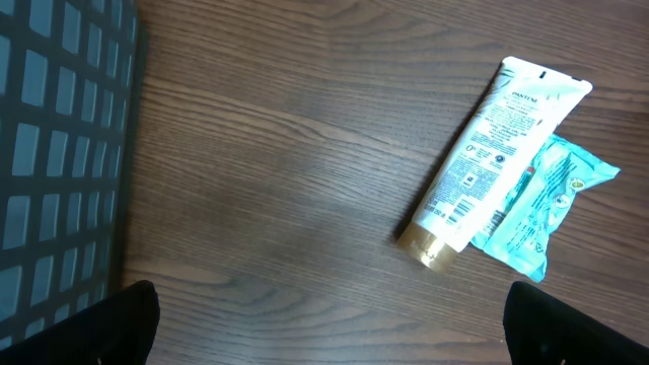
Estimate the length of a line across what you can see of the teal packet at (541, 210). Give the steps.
Real size ≈ 11.8 cm
Edges: (505, 262), (584, 150)
Apparent size = √((584 - 505)² + (262 - 150)²) = 137 px
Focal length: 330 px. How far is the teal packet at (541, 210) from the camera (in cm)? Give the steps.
Depth = focal length · real size / apparent size = 330 · 11.8 / 137 = 28.4 cm
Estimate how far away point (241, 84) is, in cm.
31.0
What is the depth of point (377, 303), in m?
0.31
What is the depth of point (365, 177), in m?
0.31
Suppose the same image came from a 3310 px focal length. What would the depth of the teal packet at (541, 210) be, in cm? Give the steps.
Depth = focal length · real size / apparent size = 3310 · 11.8 / 137 = 285.1 cm
